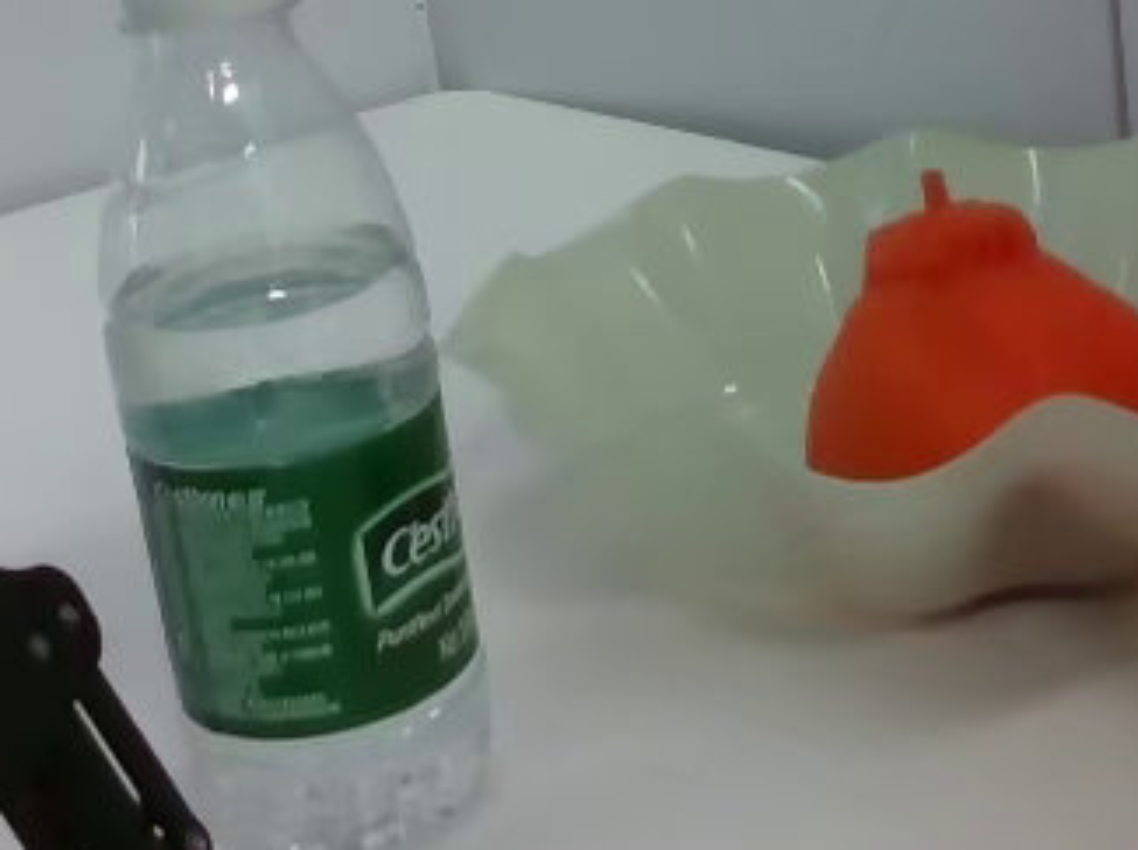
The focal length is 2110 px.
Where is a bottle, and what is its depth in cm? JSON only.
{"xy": [278, 431], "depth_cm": 37.9}
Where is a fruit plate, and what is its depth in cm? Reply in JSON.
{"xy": [590, 327], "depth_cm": 56.0}
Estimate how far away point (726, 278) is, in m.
0.589
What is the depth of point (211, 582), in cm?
38.5
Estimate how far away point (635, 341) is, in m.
0.570
